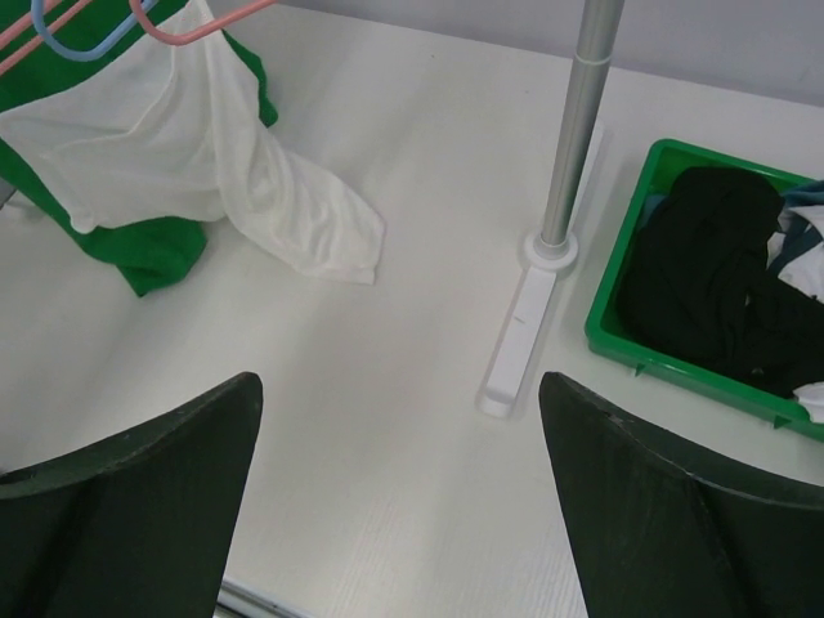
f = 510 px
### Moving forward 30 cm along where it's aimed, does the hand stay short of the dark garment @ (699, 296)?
No.

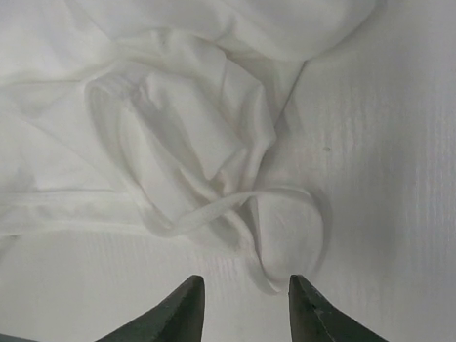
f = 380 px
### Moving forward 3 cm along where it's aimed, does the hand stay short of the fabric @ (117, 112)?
Yes.

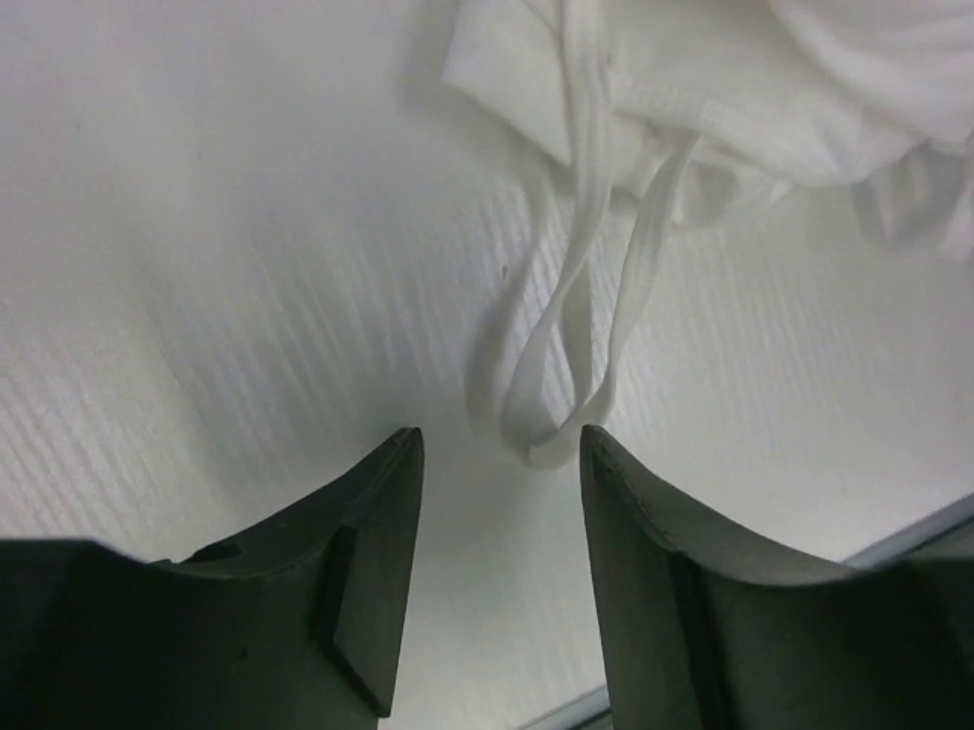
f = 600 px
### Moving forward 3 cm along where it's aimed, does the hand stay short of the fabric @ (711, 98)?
Yes.

